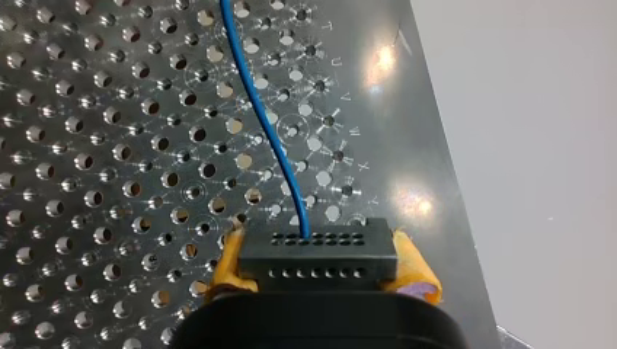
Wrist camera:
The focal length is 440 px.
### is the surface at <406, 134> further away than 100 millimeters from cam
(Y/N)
Y

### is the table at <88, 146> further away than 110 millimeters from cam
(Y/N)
Y

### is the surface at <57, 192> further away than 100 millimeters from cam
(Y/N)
Y

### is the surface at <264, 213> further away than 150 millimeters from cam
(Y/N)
Y

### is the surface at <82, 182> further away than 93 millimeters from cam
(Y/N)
Y

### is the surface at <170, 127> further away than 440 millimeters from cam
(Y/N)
N

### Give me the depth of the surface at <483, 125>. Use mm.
Approximately 252 millimeters

